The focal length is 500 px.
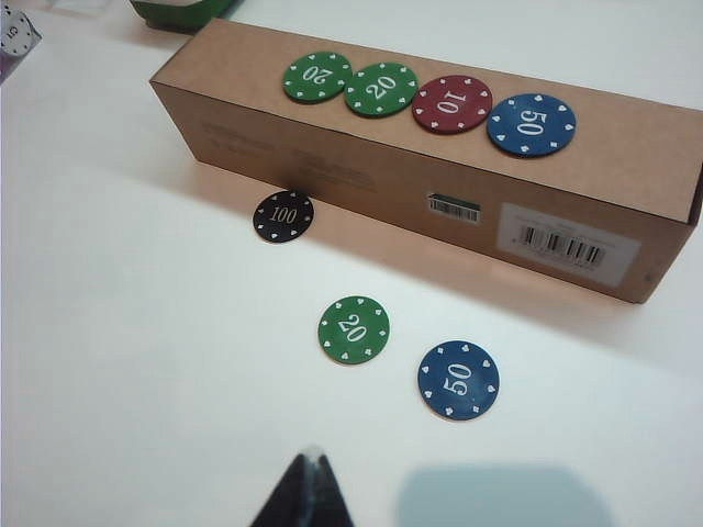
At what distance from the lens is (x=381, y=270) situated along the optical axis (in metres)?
0.281

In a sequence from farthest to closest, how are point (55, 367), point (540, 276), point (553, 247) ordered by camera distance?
point (55, 367)
point (540, 276)
point (553, 247)

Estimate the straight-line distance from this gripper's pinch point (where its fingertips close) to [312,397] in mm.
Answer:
158

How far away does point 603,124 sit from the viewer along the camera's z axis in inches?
8.78

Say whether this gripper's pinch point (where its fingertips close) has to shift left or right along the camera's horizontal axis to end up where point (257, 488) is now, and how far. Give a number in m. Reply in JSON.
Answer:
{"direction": "left", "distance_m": 0.038}

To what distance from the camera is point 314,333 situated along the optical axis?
26.8 cm

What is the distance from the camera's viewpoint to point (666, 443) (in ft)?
0.702

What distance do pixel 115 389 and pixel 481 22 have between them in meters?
0.348

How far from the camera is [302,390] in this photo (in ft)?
0.831

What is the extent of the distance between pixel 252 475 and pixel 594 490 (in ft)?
0.496

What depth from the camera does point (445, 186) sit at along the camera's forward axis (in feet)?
0.798

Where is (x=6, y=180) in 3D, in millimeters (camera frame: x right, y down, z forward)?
(-263, -61, 375)

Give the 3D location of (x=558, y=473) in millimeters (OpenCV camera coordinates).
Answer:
(86, 91, 215)

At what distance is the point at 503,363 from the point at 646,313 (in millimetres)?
73

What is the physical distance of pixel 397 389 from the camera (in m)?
0.245

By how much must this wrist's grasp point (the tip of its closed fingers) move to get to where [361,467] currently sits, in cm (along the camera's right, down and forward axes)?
(1.1, 5.7, 13.4)

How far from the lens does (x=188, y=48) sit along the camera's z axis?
30.6 cm

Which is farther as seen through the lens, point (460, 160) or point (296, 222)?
point (296, 222)

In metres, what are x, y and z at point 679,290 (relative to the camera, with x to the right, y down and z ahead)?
(0.158, 0.014, 0.246)

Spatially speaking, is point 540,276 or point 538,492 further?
point 540,276

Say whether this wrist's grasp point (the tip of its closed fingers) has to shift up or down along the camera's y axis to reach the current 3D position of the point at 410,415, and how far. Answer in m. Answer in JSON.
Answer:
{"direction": "down", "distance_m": 0.036}

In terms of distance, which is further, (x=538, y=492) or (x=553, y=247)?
(x=553, y=247)

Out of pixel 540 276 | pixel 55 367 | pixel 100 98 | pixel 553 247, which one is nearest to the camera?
pixel 553 247

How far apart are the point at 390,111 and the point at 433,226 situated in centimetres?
6.7

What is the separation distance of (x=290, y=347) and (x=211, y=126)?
5.66 inches

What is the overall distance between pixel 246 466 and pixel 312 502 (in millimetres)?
169

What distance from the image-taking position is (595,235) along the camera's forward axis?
221 millimetres
